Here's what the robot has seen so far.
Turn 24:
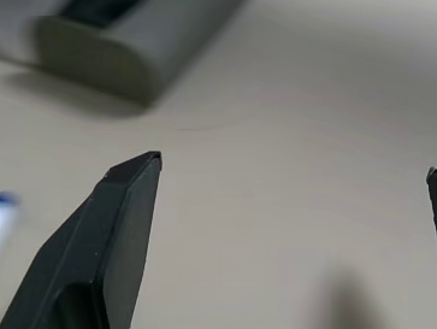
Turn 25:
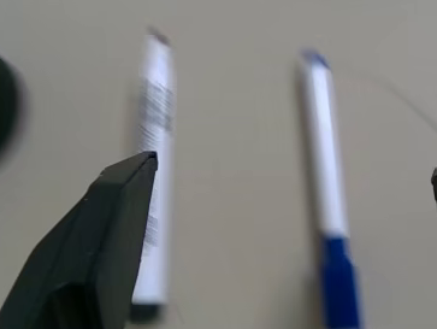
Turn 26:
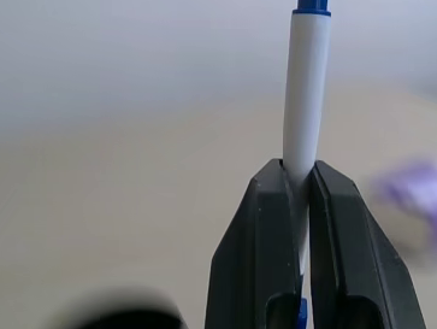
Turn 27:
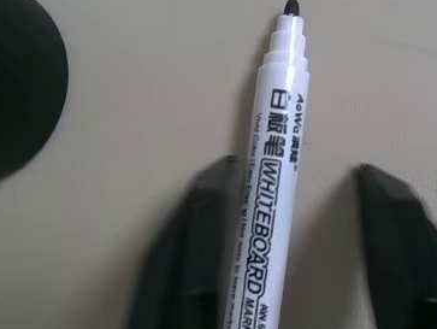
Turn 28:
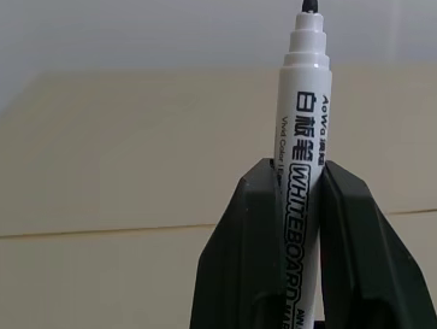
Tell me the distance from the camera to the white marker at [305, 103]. Around 11.6 cm
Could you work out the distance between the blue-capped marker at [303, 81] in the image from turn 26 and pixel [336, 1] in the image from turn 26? Around 110.0 cm
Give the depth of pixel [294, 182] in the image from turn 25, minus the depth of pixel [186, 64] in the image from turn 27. 5.2 cm
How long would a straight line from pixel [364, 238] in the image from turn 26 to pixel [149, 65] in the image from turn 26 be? Around 96.5 cm
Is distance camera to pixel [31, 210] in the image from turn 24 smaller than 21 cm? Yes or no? Yes
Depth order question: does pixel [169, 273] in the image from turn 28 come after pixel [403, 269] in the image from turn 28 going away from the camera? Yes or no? Yes
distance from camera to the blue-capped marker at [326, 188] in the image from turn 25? Around 18.4 cm
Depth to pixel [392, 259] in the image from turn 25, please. Around 17.4 cm
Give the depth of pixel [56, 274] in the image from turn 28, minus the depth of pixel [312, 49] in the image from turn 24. 16.8 cm
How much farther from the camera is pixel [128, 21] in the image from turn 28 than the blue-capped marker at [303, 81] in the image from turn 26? 74.5 cm
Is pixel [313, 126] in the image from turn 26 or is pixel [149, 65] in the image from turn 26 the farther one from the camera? Pixel [149, 65] in the image from turn 26
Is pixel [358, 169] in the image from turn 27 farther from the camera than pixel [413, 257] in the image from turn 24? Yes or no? No
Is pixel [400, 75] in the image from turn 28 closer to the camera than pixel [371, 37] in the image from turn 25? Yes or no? No
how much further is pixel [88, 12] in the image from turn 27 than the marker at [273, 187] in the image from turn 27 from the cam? Around 2.4 cm
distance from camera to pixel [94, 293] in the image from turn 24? Around 8.1 cm
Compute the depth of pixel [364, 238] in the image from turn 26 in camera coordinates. Around 9.5 cm
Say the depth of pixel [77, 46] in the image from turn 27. Around 14.3 cm
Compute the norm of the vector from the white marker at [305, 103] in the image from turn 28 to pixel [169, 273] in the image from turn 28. Around 29.5 cm
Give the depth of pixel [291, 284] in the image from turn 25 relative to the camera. Around 18.0 cm
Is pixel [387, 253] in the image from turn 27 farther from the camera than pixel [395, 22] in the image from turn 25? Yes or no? No
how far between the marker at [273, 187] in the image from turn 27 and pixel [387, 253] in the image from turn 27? Around 3.6 cm
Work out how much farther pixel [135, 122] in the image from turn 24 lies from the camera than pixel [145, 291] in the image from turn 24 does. Around 4.9 cm
